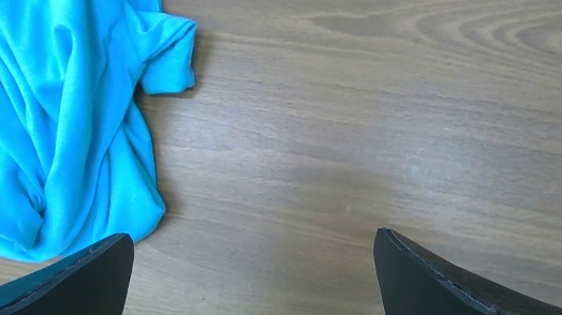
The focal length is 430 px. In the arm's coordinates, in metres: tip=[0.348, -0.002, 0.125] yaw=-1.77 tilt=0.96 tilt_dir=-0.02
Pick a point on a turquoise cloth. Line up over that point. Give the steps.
Turquoise cloth: pixel (44, 24)
Spot straight below the gripper: (300, 231)
Offset right in the image ≈ -0.127 m
Offset up in the image ≈ 0.113 m
Image right, in the arm's axes = (cos(yaw), sin(yaw)) = (cos(-1.77), sin(-1.77)) = (-0.198, -0.980)
Image up, in the arm's axes = (-sin(yaw), cos(yaw)) = (0.980, -0.198)
Move = offset right × image right + offset up × image up = -0.127 × (-0.198, -0.980) + 0.113 × (0.980, -0.198) = (0.136, 0.102) m
Target = tip + move = (0.348, -0.002) + (0.136, 0.102) = (0.484, 0.100) m
Length of the move = √(0.136² + 0.102²) = 0.170 m
Lined up already (within 0.02 m)? 0.170 ≥ 0.02, so no
